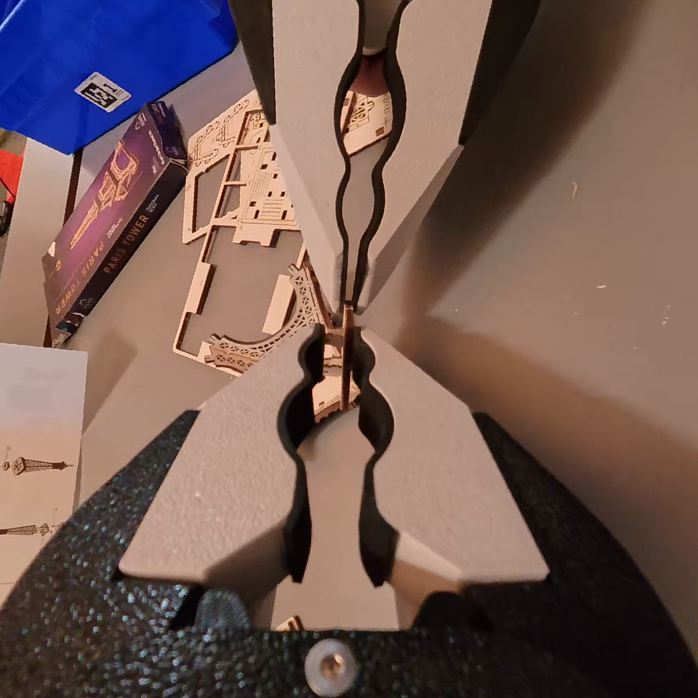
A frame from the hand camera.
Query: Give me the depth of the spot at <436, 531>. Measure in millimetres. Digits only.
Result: 69
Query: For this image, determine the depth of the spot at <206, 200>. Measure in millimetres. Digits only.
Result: 302
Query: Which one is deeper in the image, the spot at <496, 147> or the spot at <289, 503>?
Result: spot at <496, 147>
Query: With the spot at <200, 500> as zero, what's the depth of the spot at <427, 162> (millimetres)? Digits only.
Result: 66
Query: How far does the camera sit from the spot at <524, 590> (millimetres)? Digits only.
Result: 61
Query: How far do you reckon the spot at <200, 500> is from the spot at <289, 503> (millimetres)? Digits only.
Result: 16
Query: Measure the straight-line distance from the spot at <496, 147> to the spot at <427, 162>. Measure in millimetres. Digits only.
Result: 67
